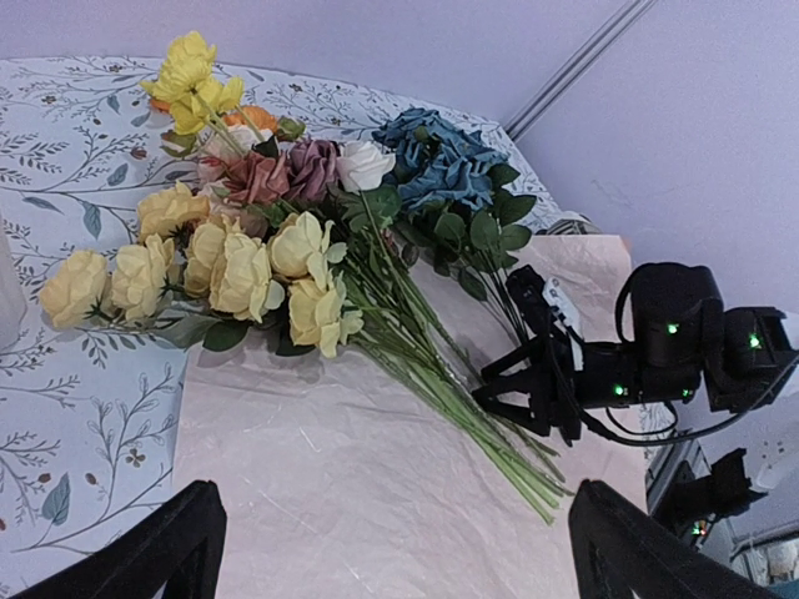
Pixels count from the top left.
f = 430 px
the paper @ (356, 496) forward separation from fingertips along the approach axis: 13 centimetres
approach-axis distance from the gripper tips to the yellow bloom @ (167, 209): 21 centimetres
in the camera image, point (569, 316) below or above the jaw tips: above
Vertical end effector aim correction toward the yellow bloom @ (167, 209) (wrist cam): up
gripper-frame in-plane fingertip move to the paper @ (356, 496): 3 centimetres left, 16 centimetres down
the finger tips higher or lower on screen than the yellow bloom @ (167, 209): lower
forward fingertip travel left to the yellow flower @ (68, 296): 12 centimetres
